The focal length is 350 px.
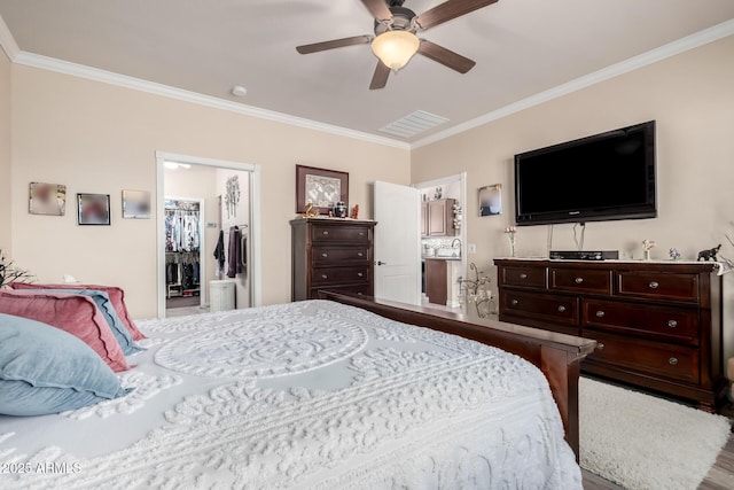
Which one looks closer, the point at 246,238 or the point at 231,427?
the point at 231,427

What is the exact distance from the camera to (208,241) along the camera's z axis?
660 cm

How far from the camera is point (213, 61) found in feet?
9.76

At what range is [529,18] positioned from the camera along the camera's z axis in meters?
2.43

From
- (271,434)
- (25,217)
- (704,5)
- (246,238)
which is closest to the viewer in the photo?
(271,434)

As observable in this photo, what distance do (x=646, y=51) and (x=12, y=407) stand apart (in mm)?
4178

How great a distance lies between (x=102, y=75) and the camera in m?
3.16

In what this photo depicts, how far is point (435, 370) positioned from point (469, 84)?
308cm

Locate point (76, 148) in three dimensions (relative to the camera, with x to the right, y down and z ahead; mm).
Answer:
(-2554, -846, 3082)

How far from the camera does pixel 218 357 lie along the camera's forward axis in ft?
4.23

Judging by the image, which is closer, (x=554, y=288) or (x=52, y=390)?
(x=52, y=390)

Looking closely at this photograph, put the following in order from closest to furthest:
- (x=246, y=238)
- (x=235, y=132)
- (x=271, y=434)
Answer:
(x=271, y=434), (x=235, y=132), (x=246, y=238)

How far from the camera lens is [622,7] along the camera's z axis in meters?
2.33

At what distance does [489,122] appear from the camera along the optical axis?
4.16 m

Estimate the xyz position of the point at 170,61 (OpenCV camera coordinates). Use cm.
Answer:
(-167, -155, 297)

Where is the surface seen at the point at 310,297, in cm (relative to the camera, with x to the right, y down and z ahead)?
(-62, 58, 386)

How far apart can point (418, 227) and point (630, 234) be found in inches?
103

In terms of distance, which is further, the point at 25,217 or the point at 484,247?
the point at 484,247

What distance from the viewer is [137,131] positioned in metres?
3.35

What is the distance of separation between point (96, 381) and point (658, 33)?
12.7ft

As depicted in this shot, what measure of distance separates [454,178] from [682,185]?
7.56 ft

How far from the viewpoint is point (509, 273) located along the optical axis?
345 centimetres

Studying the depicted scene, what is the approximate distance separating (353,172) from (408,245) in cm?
128
